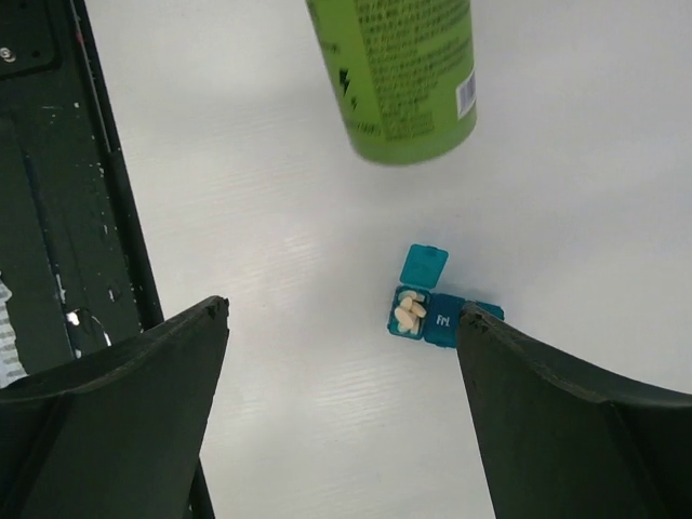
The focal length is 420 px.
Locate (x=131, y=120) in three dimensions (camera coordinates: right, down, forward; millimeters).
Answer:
(-179, -114, 347)

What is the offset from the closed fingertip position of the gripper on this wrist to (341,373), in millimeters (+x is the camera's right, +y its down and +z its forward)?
(-3, 76, 200)

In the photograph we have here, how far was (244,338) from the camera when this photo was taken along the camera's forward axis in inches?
13.74

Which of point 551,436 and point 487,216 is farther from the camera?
point 487,216

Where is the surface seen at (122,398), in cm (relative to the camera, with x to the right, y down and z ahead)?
(-4.4, 2.7, 8.2)

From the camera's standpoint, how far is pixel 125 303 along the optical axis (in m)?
0.349

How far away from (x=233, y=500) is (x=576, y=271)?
0.343 meters

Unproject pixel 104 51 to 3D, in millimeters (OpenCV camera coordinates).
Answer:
(-201, -171, 346)

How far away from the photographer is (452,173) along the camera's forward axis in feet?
1.136

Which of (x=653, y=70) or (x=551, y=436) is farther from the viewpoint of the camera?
(x=653, y=70)

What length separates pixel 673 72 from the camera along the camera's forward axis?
34.4 centimetres

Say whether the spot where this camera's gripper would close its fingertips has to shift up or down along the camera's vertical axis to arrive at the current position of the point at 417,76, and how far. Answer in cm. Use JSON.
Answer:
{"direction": "up", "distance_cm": 7.0}

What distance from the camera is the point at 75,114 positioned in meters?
0.345

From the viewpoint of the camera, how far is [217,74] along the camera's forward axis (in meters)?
0.346

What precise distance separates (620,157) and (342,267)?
246 mm

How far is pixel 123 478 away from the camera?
0.271 feet

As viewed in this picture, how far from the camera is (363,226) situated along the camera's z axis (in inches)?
13.67

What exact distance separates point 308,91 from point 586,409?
1.081ft

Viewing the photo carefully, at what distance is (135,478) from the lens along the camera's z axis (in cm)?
8.7

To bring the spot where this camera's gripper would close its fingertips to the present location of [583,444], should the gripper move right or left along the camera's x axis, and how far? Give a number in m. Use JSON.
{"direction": "right", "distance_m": 0.041}

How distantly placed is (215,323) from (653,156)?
37.6 centimetres

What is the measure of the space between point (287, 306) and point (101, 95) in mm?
234

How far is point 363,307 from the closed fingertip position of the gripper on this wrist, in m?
0.201

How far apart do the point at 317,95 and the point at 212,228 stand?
139 millimetres
